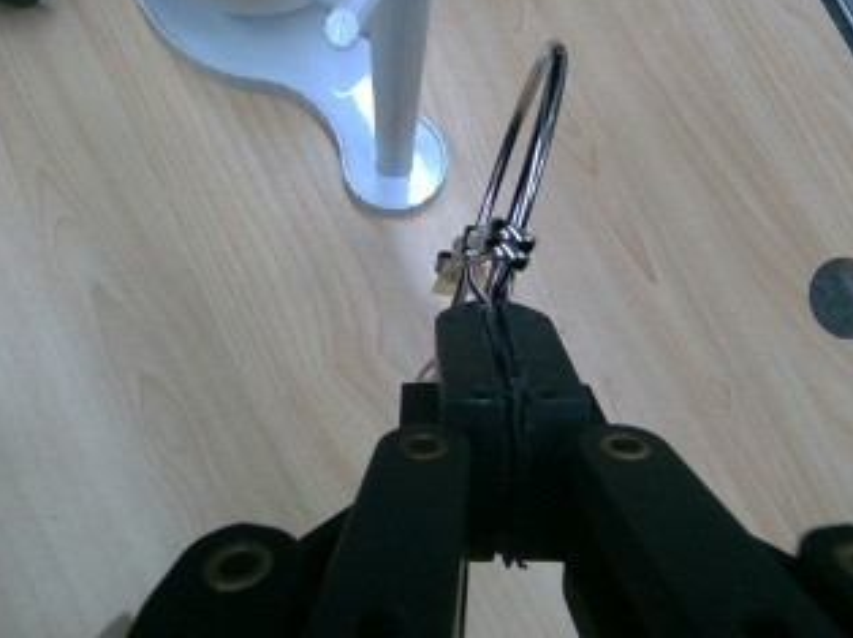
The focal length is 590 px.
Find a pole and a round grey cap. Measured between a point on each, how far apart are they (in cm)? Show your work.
Pole: at (400, 80), depth ≈ 22.5 cm
Round grey cap: at (848, 297), depth ≈ 35.0 cm
Gap across the image ≈ 27.2 cm
Depth gap = 35.0 - 22.5 = 12.5 cm
Distance = √(gap across the image² + depth gap²) = √(27.2² + 12.5²) = 29.9 cm
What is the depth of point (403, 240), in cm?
33.1
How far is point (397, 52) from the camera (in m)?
0.21
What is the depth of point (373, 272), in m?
0.33
